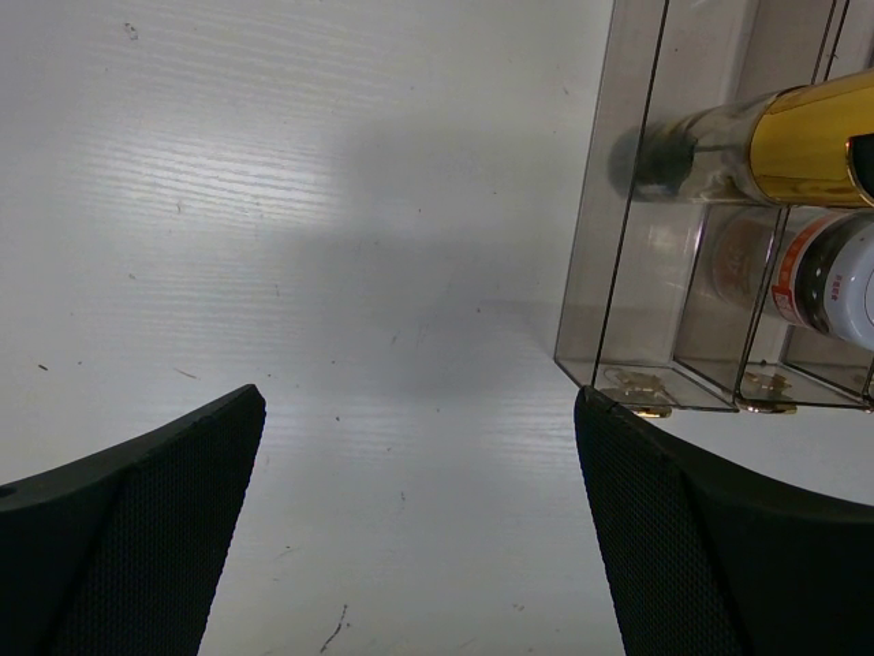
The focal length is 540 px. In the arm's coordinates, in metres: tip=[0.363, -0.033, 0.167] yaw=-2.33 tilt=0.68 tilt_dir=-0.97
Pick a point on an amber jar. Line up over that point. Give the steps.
Amber jar: at (806, 137)
Where the gripper would land: (381, 302)
Gap right in the picture ≈ 0.124 m
Gap up in the picture ≈ 0.074 m
Picture right, in the arm's axes = (cos(yaw), sin(yaw)) = (cos(-2.33), sin(-2.33)) = (-0.688, -0.725)
Picture up, in the arm's axes = (-sin(yaw), cos(yaw)) = (0.725, -0.688)
Move = gap right × picture right + gap up × picture up = 0.124 × (-0.688, -0.725) + 0.074 × (0.725, -0.688) = (-0.032, -0.141) m
New position = tip + move = (0.363, -0.033) + (-0.032, -0.141) = (0.331, -0.174) m
Distance to move = √((-0.032)² + (-0.141)²) = 0.145 m
Lined up before moving (within 0.02 m)? 0.145 ≥ 0.02, so no
